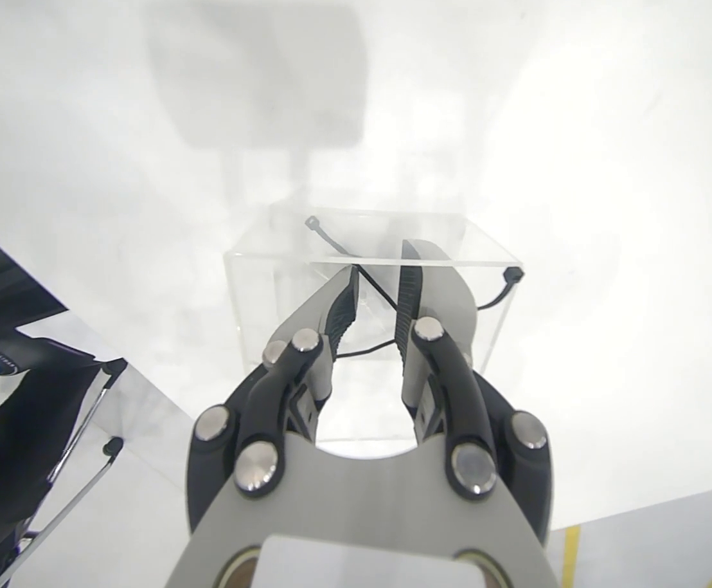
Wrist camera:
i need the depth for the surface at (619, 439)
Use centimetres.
23.4
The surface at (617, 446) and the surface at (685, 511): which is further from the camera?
surface at (685, 511)
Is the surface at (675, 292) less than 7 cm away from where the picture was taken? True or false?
false
